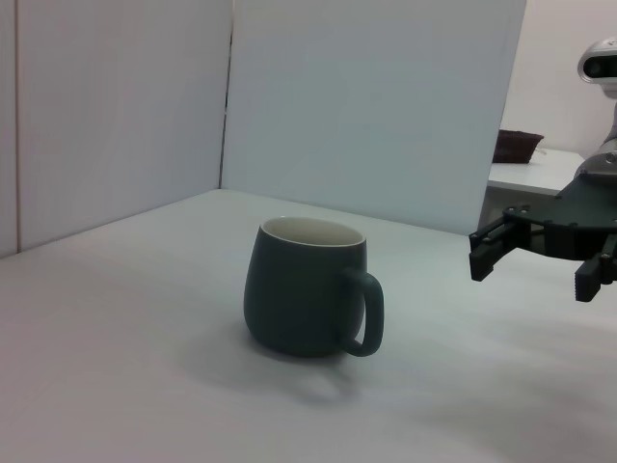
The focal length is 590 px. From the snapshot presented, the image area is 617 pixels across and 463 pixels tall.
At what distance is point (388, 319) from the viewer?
20.07 inches

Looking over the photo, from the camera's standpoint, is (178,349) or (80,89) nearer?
(178,349)

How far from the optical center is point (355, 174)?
34.02 inches

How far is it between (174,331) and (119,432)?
127mm

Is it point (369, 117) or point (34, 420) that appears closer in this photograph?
point (34, 420)

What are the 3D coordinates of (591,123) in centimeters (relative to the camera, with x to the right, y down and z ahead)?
(114.9, -43.8, 235.7)

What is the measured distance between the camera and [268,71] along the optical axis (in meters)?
0.871

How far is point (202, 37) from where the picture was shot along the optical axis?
2.591 ft

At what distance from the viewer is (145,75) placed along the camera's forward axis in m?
0.687

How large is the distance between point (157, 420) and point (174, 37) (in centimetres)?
52.8

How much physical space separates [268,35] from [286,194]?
23.4cm

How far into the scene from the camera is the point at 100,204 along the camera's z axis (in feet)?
2.177

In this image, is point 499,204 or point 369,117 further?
point 499,204

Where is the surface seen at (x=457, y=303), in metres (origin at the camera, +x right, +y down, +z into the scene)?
(0.149, 0.067, 0.566)

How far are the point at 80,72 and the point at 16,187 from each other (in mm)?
132

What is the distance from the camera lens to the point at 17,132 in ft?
1.741

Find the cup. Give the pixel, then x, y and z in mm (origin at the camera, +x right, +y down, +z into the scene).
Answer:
(306, 290), at (3, 39, 406)

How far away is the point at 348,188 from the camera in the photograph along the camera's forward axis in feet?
2.862
